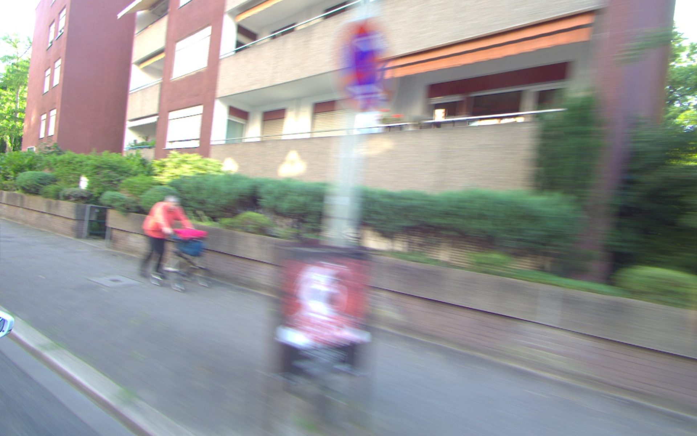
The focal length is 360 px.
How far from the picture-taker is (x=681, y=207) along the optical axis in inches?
206

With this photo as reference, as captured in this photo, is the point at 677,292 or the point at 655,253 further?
the point at 655,253

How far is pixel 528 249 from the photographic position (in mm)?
4400

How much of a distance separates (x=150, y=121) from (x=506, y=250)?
16.6m

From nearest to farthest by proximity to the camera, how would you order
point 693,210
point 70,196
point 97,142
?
point 693,210
point 70,196
point 97,142

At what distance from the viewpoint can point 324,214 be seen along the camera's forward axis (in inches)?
217

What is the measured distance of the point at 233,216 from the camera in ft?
23.3

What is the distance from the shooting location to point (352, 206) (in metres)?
2.51

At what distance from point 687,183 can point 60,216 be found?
13494 millimetres

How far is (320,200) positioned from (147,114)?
1432cm

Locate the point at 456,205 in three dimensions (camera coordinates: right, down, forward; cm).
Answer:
(130, -26, 437)

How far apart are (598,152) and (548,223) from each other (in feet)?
3.51

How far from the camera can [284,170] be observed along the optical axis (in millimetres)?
9341

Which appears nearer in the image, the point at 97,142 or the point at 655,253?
the point at 655,253

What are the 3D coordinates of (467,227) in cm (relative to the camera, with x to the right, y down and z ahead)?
(138, -1, 420)

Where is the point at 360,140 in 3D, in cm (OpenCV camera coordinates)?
(7, -57, 245)

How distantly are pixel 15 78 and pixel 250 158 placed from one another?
3436 centimetres

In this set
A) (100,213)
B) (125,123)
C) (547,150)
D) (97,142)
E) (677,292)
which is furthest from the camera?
(97,142)

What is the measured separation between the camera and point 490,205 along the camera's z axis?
4.18 metres

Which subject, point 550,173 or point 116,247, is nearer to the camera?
point 550,173

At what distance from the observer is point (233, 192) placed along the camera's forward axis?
255 inches

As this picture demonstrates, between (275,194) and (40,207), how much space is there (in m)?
9.14

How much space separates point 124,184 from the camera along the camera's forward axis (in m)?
8.59
